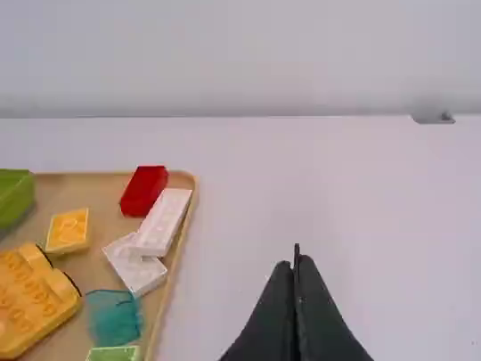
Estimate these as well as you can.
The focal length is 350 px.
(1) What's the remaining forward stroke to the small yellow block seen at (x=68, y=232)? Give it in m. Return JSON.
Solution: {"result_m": 0.187}
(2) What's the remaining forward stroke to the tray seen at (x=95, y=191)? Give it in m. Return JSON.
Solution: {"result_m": 0.272}
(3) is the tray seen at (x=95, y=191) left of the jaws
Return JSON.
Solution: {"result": true}
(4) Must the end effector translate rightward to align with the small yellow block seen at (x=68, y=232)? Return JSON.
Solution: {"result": false}
